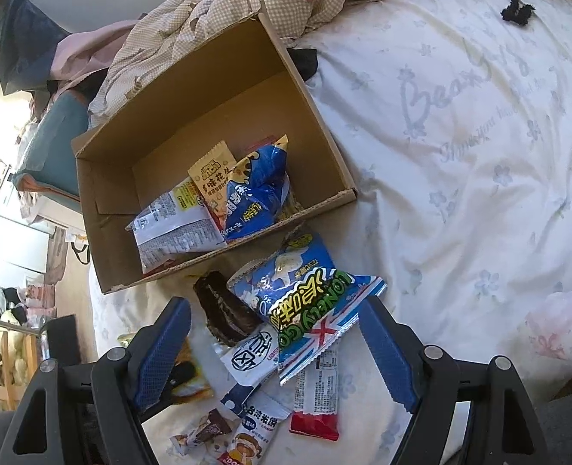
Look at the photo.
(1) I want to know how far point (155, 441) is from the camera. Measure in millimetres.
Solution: 237 millimetres
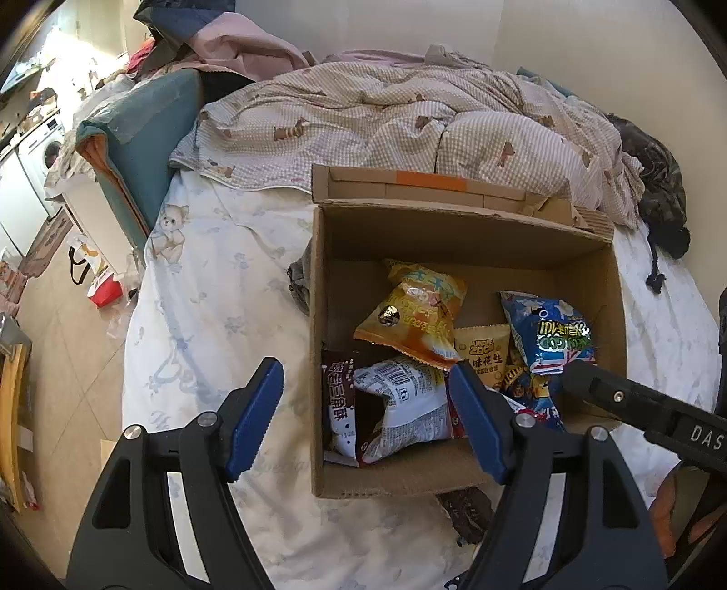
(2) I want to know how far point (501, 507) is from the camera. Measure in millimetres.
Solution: 45 millimetres
